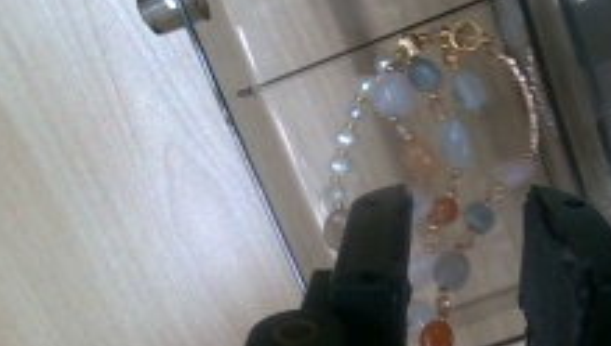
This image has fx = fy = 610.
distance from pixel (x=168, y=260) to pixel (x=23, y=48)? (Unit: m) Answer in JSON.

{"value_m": 0.088}

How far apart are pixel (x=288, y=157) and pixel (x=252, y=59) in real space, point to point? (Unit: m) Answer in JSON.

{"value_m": 0.036}

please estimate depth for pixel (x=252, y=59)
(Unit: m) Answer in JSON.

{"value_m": 0.219}

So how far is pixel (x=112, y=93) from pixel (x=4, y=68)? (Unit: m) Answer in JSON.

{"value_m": 0.037}

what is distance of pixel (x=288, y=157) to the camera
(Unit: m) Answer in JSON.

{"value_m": 0.225}

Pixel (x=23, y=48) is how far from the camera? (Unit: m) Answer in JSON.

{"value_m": 0.229}

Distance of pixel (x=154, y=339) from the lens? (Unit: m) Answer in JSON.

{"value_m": 0.244}

